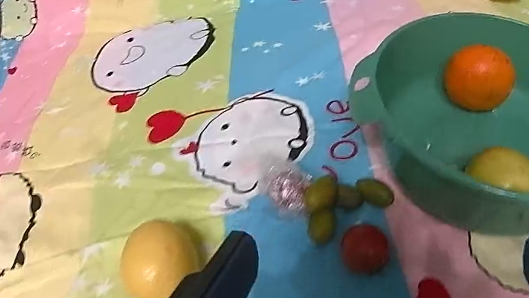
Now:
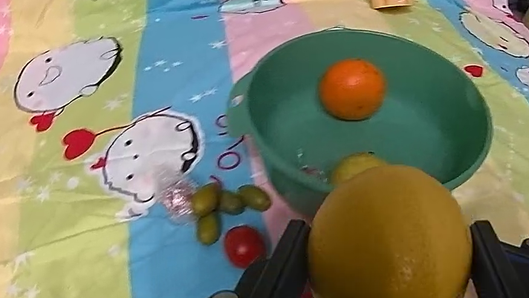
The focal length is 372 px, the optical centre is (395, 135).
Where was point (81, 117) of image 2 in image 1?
[168, 98]
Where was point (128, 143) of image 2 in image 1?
[224, 127]
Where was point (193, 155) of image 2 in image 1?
[301, 142]
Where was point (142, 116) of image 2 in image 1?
[241, 99]
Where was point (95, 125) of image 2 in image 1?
[185, 106]
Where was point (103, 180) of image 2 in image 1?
[195, 166]
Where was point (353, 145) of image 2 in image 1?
[480, 138]
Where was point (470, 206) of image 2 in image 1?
out of view
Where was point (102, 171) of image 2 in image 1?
[193, 157]
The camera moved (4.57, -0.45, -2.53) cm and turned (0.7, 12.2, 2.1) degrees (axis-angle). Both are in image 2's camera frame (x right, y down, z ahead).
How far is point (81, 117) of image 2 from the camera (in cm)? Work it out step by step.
Same point in image 1: (168, 98)
Lens distortion: too large to triangulate
Depth by eye ≈ 29.0 cm
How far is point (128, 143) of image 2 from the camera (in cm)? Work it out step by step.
Same point in image 1: (224, 127)
Lens distortion: too large to triangulate
Depth by eye ≈ 28.9 cm
